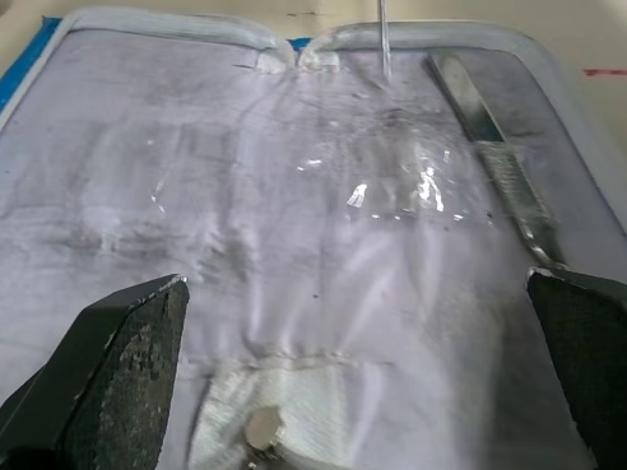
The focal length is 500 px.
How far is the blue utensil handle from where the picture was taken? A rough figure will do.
This photo doesn't show any blue utensil handle.

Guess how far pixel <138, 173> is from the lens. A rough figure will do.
0.14 m.

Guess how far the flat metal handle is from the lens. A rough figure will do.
0.14 m.

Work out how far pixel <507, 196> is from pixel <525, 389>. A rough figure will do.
0.06 m.

